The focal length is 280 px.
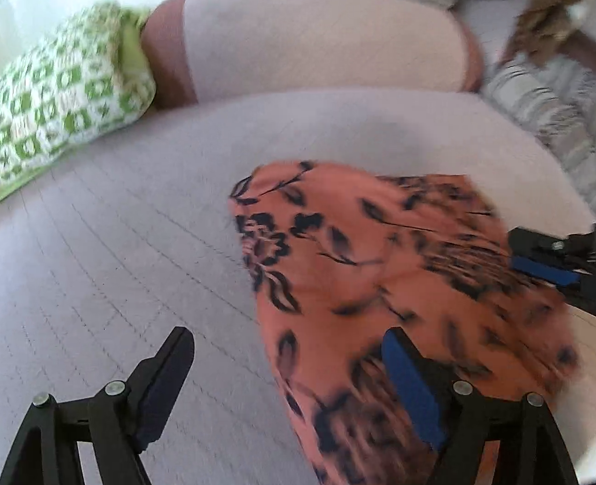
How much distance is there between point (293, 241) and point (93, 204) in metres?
0.268

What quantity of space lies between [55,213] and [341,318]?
0.371 meters

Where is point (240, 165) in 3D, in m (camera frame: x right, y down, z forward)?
(-0.066, -0.089, 0.314)

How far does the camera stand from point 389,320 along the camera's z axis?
0.145 meters

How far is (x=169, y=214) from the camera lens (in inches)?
10.49

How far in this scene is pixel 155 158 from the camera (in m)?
0.330

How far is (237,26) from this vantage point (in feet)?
1.284

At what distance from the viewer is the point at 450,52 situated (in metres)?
0.480

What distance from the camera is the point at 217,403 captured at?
0.163 metres

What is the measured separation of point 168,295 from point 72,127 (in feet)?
1.047

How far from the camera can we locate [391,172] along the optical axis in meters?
0.313

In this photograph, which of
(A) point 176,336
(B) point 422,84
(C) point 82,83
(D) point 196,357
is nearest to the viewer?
(A) point 176,336

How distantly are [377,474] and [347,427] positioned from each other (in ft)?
0.099

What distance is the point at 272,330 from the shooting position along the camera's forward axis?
15.5 cm

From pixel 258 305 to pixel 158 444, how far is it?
0.412 ft

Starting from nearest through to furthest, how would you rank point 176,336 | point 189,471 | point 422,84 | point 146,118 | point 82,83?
point 176,336 → point 189,471 → point 82,83 → point 146,118 → point 422,84

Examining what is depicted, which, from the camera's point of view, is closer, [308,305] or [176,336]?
[176,336]

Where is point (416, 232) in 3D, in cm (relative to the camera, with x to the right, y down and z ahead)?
(8.7, -0.8, 19.4)

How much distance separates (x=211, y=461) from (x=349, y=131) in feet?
1.299

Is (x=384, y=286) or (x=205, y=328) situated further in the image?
(x=205, y=328)

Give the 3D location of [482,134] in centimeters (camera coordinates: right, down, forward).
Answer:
(33.2, -19.5, 40.0)

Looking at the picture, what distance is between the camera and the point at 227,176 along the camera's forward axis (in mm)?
303

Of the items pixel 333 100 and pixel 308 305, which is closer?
pixel 308 305
